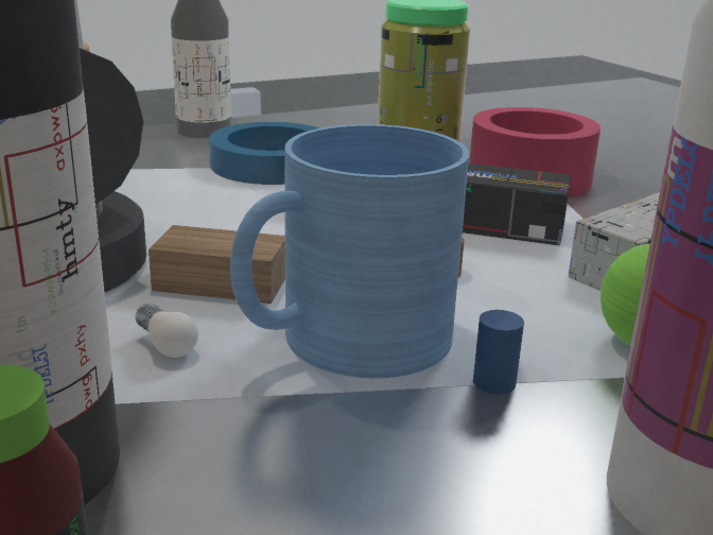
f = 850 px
[request] Okay, the spot at (456, 91) versus the mug at (363, 248): which one's closer to the camera?
[reply] The mug at (363, 248).
[request] What is the depth value of the spot at (3, 520) in cm?
[reply] About 22.3 centimetres.
[request] In this image, is the bulb at (168, 329) over 100 centimetres away from the camera?
[reply] Nope.
[request] Give the 3D distance separating the spot at (621, 505) and the mug at (363, 248). (Unit: cm)
[reply] About 15.5 centimetres.
[request] How far does the spot at (621, 505) lie from the point of view of this shot in cm?
[reply] About 33.5 centimetres.
[request] how far away is the spot at (359, 525) from the camera in this shot
(Unit: cm)
[reply] About 32.3 centimetres.
[request] does the spot at (251, 110) exceed 600 centimetres in distance from the camera
[reply] Nope.
[request] what depth is the spot at (270, 417) at
(Unit: cm)
[reply] About 38.7 centimetres.
